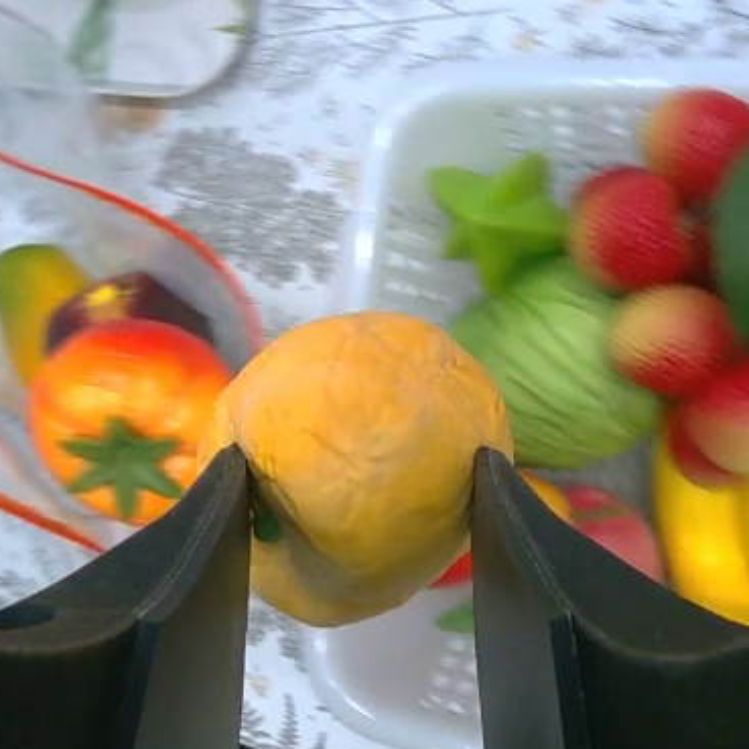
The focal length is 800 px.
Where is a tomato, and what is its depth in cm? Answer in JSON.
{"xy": [120, 400], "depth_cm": 27.8}
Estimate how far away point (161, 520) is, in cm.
10.4
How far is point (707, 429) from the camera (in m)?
0.253
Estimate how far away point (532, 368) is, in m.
0.292
